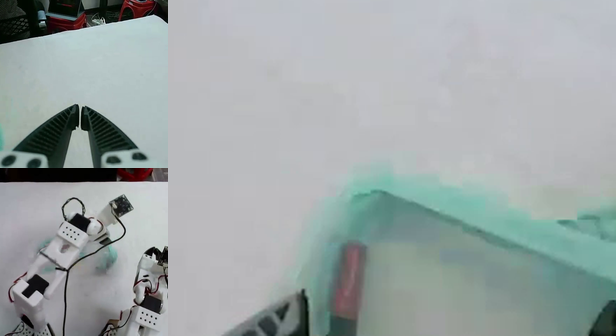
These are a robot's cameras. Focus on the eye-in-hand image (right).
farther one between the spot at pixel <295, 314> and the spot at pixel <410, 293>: spot at pixel <410, 293>
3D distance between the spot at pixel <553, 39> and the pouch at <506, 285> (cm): 8.0
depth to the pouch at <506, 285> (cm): 20.9
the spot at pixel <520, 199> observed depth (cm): 21.2
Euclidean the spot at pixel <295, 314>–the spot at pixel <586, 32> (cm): 14.1
